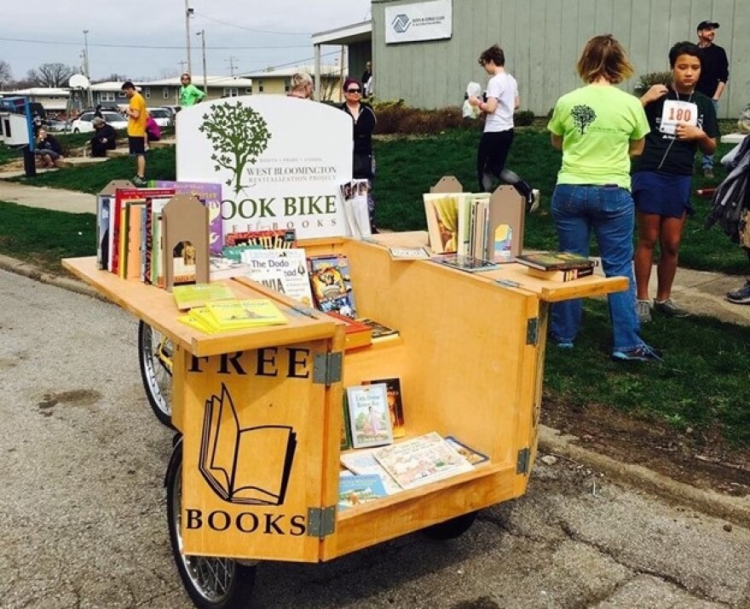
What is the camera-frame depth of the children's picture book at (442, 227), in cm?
393.4
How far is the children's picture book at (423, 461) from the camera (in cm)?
326.4
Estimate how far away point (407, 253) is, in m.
3.82
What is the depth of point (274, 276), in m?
4.03
